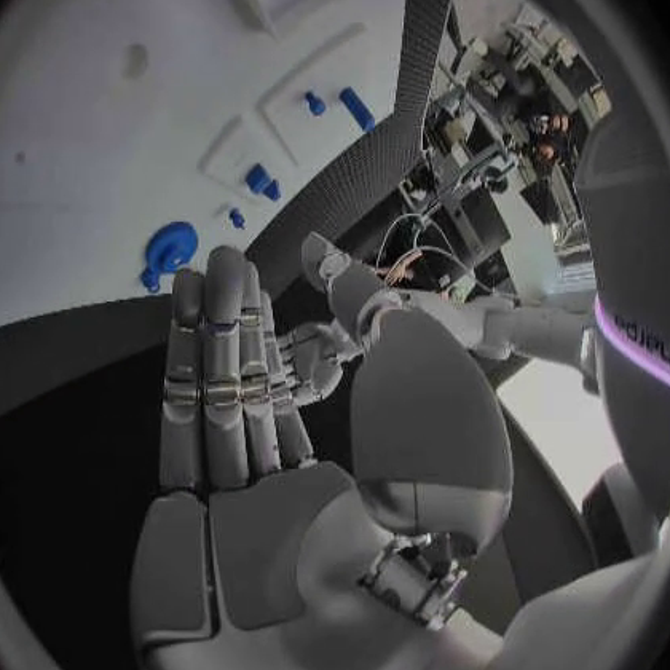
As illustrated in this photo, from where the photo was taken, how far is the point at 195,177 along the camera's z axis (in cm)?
14.8

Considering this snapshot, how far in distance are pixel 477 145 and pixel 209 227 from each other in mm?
1671

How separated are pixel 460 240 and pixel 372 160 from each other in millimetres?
995

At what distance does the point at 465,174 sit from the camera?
3.245 feet

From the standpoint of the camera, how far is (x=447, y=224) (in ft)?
3.653

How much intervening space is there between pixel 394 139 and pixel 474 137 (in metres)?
1.340

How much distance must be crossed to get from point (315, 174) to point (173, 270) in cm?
22.4

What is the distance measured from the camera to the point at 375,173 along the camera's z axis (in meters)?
0.420

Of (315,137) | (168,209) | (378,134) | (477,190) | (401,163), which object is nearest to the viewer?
(168,209)

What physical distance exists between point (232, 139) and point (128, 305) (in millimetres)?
206

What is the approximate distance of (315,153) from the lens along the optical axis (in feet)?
0.794

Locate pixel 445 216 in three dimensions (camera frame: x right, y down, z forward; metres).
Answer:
(0.663, -0.563, 1.111)

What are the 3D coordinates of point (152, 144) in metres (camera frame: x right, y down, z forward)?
(-0.125, -0.109, 0.092)

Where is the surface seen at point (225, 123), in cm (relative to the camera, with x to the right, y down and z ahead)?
(-8.5, -13.8, 12.7)

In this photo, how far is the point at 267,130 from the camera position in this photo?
16.1 centimetres

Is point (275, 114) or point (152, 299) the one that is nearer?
point (275, 114)

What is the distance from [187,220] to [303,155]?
15.2 cm

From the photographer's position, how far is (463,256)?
1.103 m

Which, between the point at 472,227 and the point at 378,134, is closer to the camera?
the point at 378,134

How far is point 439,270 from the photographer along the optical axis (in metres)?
1.221

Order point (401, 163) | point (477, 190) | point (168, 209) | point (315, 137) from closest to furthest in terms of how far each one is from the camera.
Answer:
point (168, 209) < point (315, 137) < point (401, 163) < point (477, 190)

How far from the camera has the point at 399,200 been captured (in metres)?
1.171

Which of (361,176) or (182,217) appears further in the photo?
(361,176)
